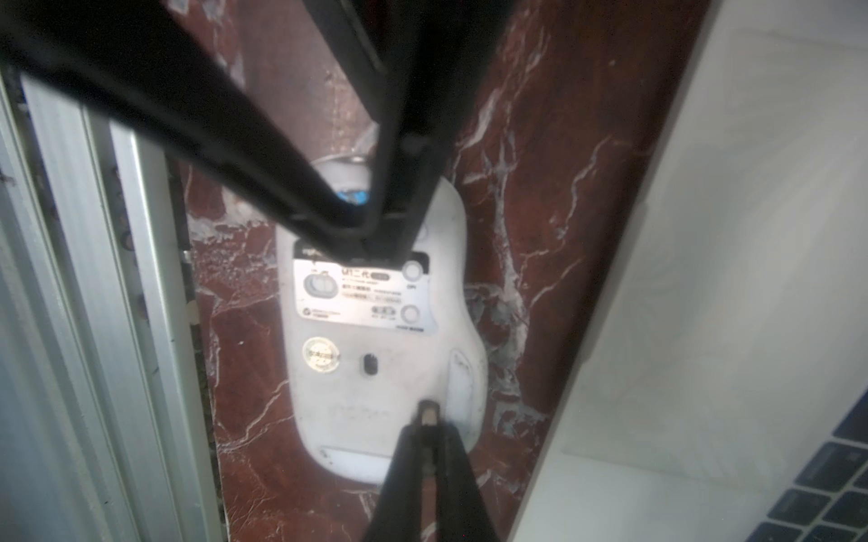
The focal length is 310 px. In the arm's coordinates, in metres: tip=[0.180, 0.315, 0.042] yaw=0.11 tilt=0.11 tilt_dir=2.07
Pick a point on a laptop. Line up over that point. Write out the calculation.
Laptop: at (706, 441)
Spot straight below the gripper: (432, 364)
Error right in the picture ≈ 0.106 m
Error up in the picture ≈ -0.018 m
Picture right, in the arm's axes = (cos(yaw), sin(yaw)) = (cos(0.11), sin(0.11)) = (0.994, 0.110)
Picture up, in the arm's axes = (-sin(yaw), cos(yaw)) = (-0.110, 0.994)
Move = error right × picture right + error up × picture up = 0.106 × (0.994, 0.110) + (-0.018) × (-0.110, 0.994) = (0.107, -0.006) m
Target = tip + move = (0.180, 0.315) + (0.107, -0.006) = (0.287, 0.309) m
Distance to move = √(0.107² + (-0.006)²) = 0.107 m
Lined up already (within 0.02 m)? 0.107 ≥ 0.02, so no
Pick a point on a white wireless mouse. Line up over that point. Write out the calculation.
White wireless mouse: at (381, 337)
Spot straight below the gripper: (432, 364)
Error right in the picture ≈ -0.014 m
Error up in the picture ≈ 0.033 m
Picture right, in the arm's axes = (cos(yaw), sin(yaw)) = (cos(0.11), sin(0.11)) = (0.994, 0.110)
Picture up, in the arm's axes = (-sin(yaw), cos(yaw)) = (-0.110, 0.994)
Move = error right × picture right + error up × picture up = -0.014 × (0.994, 0.110) + 0.033 × (-0.110, 0.994) = (-0.018, 0.031) m
Target = tip + move = (0.180, 0.315) + (-0.018, 0.031) = (0.162, 0.346) m
Distance to move = √((-0.018)² + 0.031²) = 0.036 m
Lined up already (within 0.02 m)? 0.036 ≥ 0.02, so no
